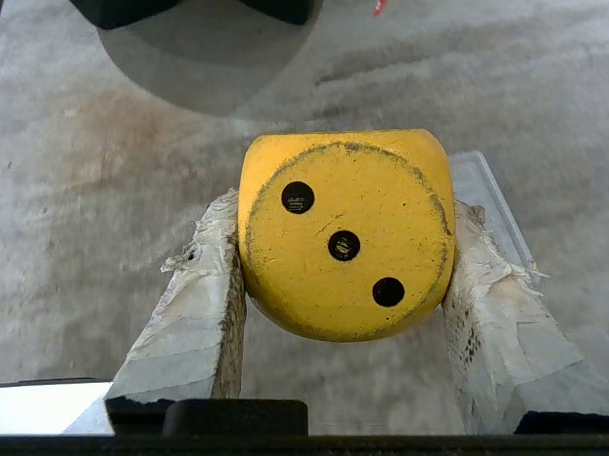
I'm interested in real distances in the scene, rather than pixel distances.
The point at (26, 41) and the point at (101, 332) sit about 82.6 cm from each other.
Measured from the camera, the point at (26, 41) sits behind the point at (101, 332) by 34.1 cm.
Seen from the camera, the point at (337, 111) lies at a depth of 84.6 cm.
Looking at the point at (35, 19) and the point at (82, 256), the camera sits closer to the point at (82, 256).
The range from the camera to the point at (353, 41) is 92.6 cm.
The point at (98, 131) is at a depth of 88.7 cm.
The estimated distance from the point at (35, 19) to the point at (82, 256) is 74.3 cm.
